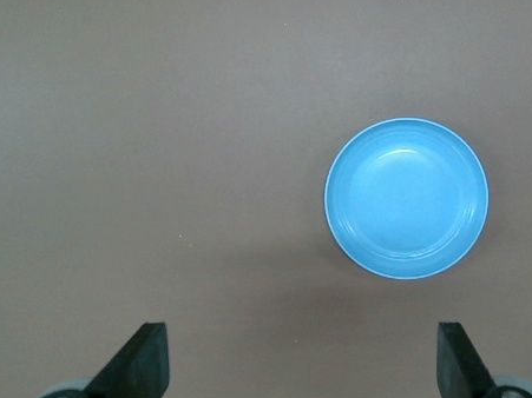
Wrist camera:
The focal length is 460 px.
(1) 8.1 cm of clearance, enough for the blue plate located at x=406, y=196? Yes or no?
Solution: No.
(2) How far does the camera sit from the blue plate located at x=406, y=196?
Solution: Roughly 57.0 cm.
